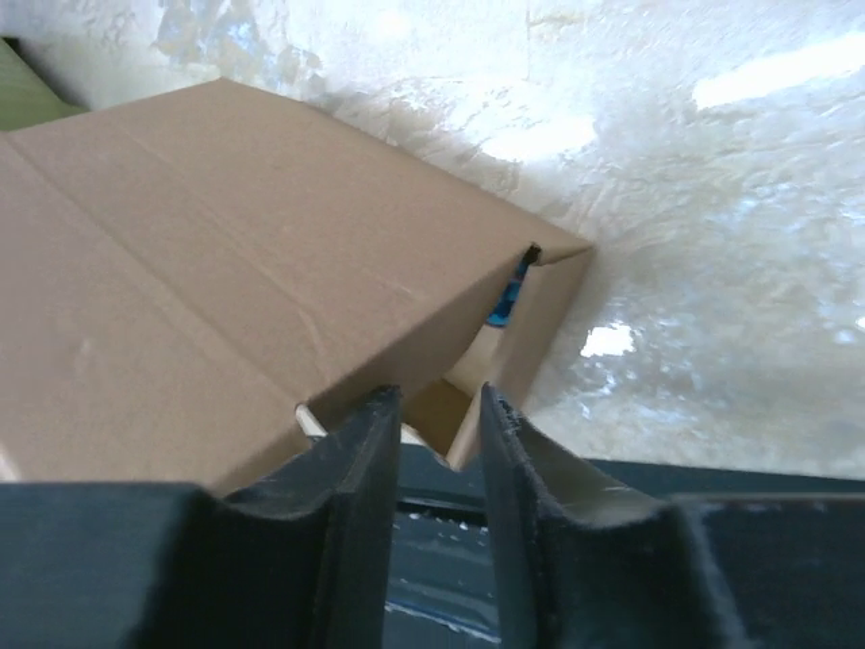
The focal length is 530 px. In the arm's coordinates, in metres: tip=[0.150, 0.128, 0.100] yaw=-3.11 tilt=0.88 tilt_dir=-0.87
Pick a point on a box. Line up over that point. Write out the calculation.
Box: pixel (223, 260)
Going straight down, the gripper lands at: (573, 335)
Gap right in the picture ~ -0.060 m
Gap up in the picture ~ 0.037 m
Picture right, in the arm's axes = (cos(yaw), sin(yaw)) = (cos(-3.11), sin(-3.11)) = (-1.000, -0.032)
Picture up, in the arm's axes = (-sin(yaw), cos(yaw)) = (0.032, -1.000)
Move = gap right * picture right + gap up * picture up = -0.060 * (-1.000, -0.032) + 0.037 * (0.032, -1.000) = (0.061, -0.035) m
Goal = tip + move = (0.150, 0.128) + (0.061, -0.035) = (0.211, 0.093) m
Length of the move = sqrt(0.061**2 + (-0.035)**2) = 0.070 m
Lined up before moving (within 0.02 m)? 0.070 >= 0.02, so no
